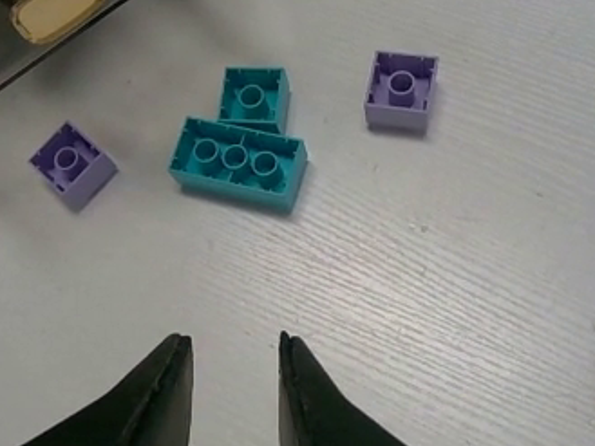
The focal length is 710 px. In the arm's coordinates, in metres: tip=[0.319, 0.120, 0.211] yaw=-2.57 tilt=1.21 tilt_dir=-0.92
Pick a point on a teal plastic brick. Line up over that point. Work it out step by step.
Teal plastic brick: at (221, 159)
Where the gripper would land: (329, 437)
Gap right in the picture ≈ -0.052 m
Gap up in the picture ≈ 0.138 m
Picture right, in the arm's axes = (cos(yaw), sin(yaw)) = (cos(-2.57), sin(-2.57)) = (-0.841, -0.541)
Picture up, in the arm's axes = (-sin(yaw), cos(yaw)) = (0.541, -0.841)
Move = gap right · picture right + gap up · picture up = -0.052 · (-0.841, -0.541) + 0.138 · (0.541, -0.841) = (0.118, -0.088) m
New position = tip + move = (0.319, 0.120) + (0.118, -0.088) = (0.437, 0.032) m
Distance to move = √(0.118² + (-0.088)²) = 0.147 m
Lined up before moving (within 0.02 m)? 0.147 ≥ 0.02, so no
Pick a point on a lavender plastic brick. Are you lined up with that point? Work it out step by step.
Lavender plastic brick: at (73, 165)
Where the gripper would land: (329, 437)
Gap right in the picture ≈ -0.131 m
Gap up in the picture ≈ 0.139 m
Picture right, in the arm's axes = (cos(yaw), sin(yaw)) = (cos(-2.57), sin(-2.57)) = (-0.841, -0.541)
Picture up, in the arm's axes = (-sin(yaw), cos(yaw)) = (0.541, -0.841)
Move = gap right · picture right + gap up · picture up = -0.131 · (-0.841, -0.541) + 0.139 · (0.541, -0.841) = (0.185, -0.046) m
New position = tip + move = (0.319, 0.120) + (0.185, -0.046) = (0.504, 0.074) m
Distance to move = √(0.185² + (-0.046)²) = 0.191 m
Lined up (within 0.02 m)? 0.191 ≥ 0.02, so no
